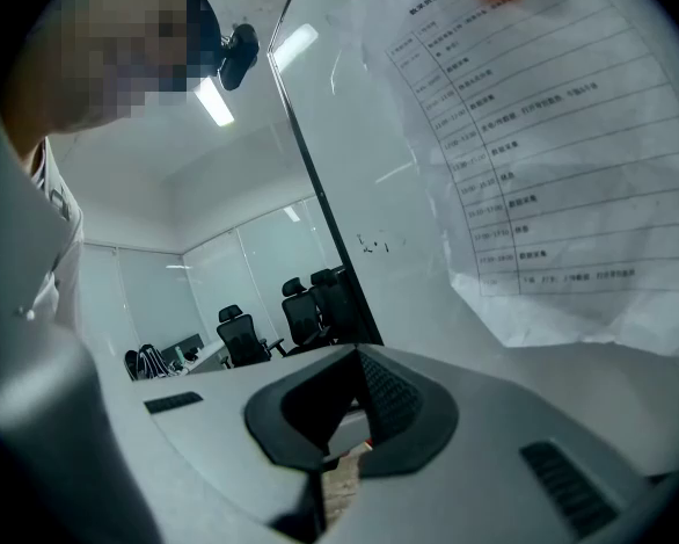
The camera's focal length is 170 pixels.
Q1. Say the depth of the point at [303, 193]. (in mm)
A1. 2570

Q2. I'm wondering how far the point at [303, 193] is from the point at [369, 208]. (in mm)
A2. 2732

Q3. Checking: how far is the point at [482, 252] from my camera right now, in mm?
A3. 95

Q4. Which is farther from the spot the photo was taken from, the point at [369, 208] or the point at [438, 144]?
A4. point at [369, 208]

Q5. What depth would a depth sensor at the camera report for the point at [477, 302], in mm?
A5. 101

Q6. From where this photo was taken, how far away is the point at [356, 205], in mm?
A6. 190

